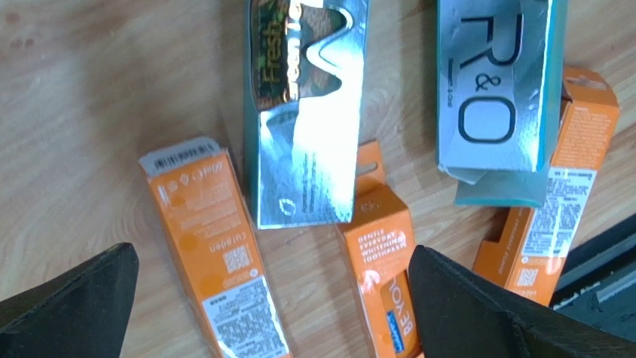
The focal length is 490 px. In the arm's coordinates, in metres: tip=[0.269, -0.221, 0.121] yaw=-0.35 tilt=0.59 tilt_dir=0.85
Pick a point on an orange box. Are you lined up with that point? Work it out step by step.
Orange box: at (189, 171)
Going straight down, the gripper lands at: (233, 183)
Gap right in the picture ≈ -0.019 m
Gap up in the picture ≈ 0.007 m
Picture right, in the arm's axes = (cos(yaw), sin(yaw)) = (cos(-0.35), sin(-0.35)) = (0.939, -0.343)
Picture up, in the arm's axes = (-sin(yaw), cos(yaw)) = (0.343, 0.939)
Move = gap right × picture right + gap up × picture up = -0.019 × (0.939, -0.343) + 0.007 × (0.343, 0.939) = (-0.015, 0.013) m
Goal = tip + move = (0.269, -0.221) + (-0.015, 0.013) = (0.254, -0.208) m
Distance to move = √((-0.015)² + 0.013²) = 0.01985 m
Lined up (within 0.02 m)? 0.01985 < 0.02, so yes
